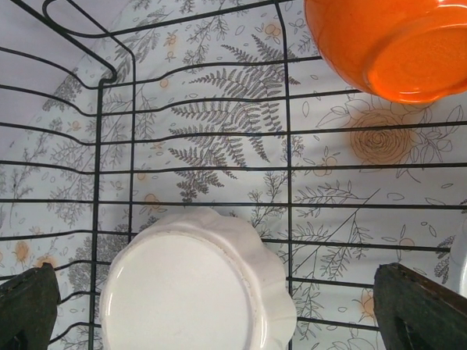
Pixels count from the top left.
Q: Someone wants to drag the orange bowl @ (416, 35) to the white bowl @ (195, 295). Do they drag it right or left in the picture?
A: left
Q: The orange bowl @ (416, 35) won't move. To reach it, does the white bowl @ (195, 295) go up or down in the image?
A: up
